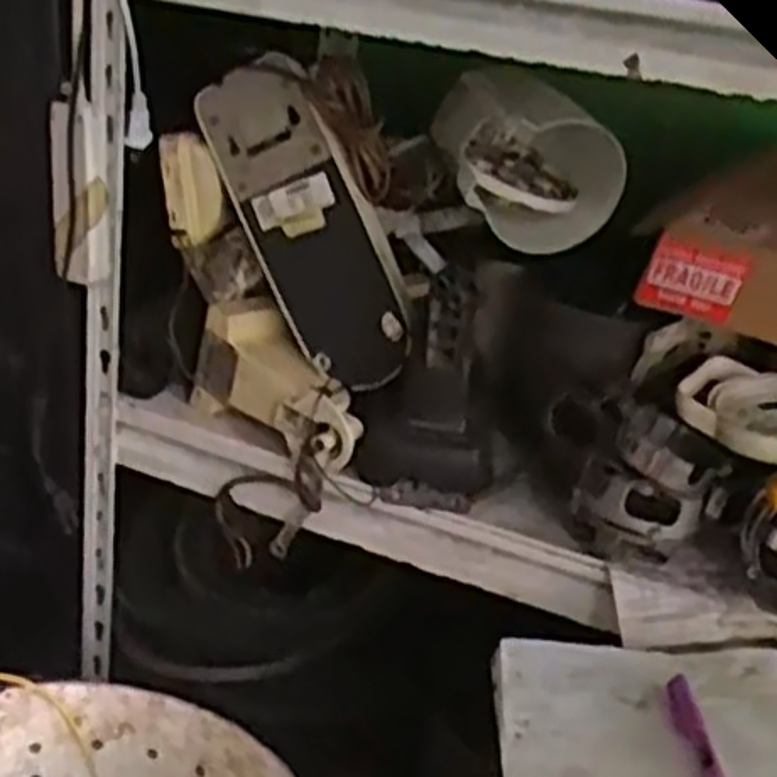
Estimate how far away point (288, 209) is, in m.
0.857
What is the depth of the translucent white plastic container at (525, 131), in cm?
95.6
